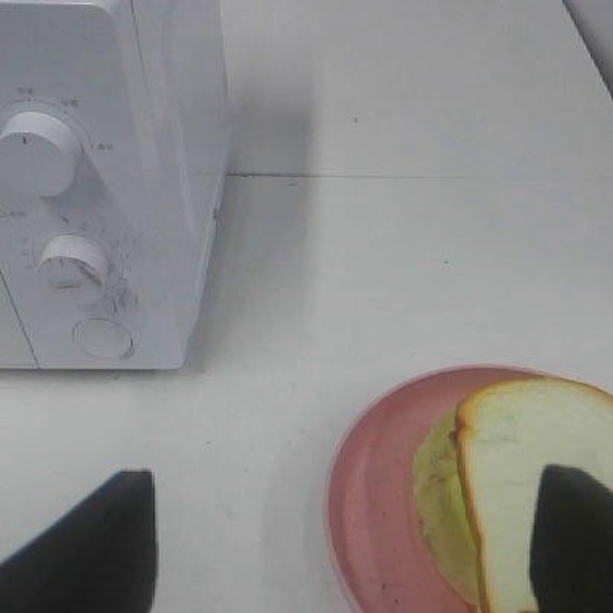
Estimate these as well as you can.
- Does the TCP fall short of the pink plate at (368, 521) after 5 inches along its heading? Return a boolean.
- true
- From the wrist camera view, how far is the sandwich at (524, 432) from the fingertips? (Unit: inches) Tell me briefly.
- My estimate: 12 inches.
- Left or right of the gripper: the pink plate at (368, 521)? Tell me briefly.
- The pink plate at (368, 521)? right.
